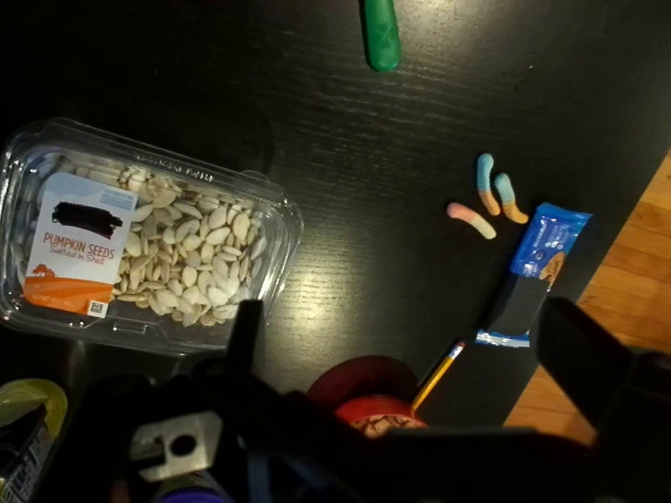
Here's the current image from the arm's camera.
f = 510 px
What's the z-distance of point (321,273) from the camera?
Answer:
0.435 m
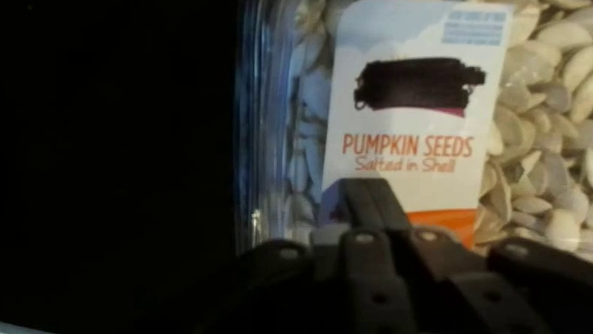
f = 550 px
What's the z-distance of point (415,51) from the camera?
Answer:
0.160 m
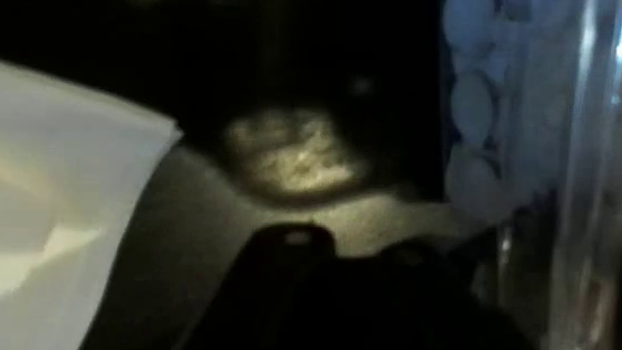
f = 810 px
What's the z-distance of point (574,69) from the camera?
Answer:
0.125 m
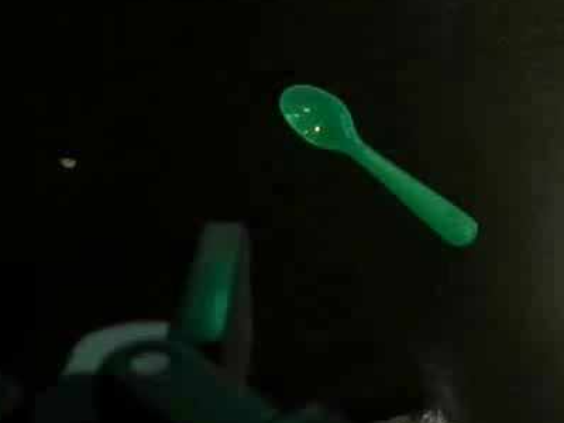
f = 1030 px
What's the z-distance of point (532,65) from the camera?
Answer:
0.629 m
